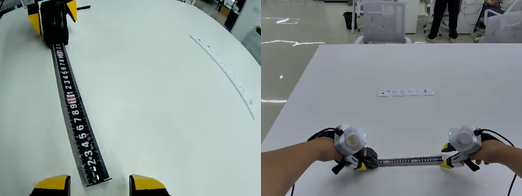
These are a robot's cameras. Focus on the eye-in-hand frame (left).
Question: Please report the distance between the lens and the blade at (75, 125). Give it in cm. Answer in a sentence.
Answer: Looking through the camera, the blade at (75, 125) is about 14.3 centimetres away.

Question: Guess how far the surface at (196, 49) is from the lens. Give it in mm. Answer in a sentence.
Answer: From the viewpoint of this photo, the surface at (196, 49) is 333 millimetres away.

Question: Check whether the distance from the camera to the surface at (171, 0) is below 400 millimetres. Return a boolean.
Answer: false

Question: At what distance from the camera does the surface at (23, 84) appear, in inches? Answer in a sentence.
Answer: From the lens, the surface at (23, 84) is about 6.6 inches away.

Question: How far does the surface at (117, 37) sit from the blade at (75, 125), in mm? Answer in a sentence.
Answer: The direct distance between the blade at (75, 125) and the surface at (117, 37) works out to 209 millimetres.

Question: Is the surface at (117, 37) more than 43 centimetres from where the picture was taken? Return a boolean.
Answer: false

